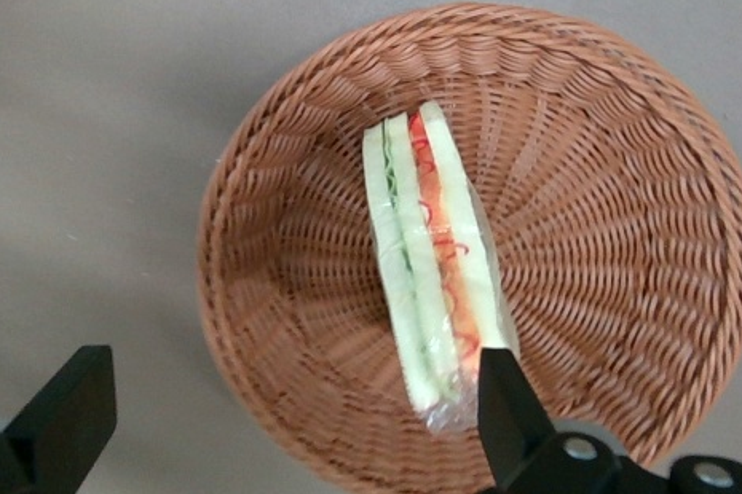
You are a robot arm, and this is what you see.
**Question:** Is the claw hovering to the right of the basket located at (x=599, y=166)? (yes/no)
**Answer:** No.

**Question:** To put the sandwich located at (x=428, y=254) where the basket located at (x=599, y=166) is, should it go right or left in the photo?
**Answer:** Right.

**Question:** Should the basket located at (x=599, y=166) go down or up in the frame in order to reach the sandwich located at (x=428, y=254)?
**Answer:** Down.

